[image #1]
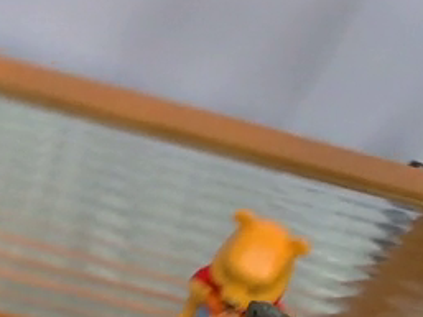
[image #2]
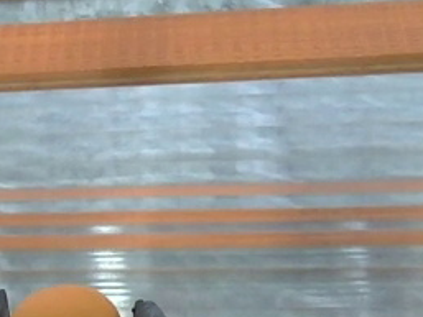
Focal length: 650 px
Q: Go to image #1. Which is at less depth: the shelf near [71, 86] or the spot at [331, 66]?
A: That's the shelf near [71, 86].
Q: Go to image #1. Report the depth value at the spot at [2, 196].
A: That's 0.422m.
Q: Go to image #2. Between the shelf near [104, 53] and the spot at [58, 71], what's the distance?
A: About 0.014m.
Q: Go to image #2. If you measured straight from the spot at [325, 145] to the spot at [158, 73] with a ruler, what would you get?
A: Looks like 0.185m.
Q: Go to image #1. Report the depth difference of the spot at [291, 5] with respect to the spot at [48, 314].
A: Depth difference is 0.143m.
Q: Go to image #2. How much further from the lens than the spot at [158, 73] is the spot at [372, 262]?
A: That's about 0.138m.
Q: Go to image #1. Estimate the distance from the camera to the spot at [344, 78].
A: I'd say 0.546m.
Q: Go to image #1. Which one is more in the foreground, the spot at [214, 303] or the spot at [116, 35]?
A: I'd say the spot at [214, 303].
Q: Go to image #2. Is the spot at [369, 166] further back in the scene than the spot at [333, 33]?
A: Yes
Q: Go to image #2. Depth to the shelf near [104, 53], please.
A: Around 0.183m.
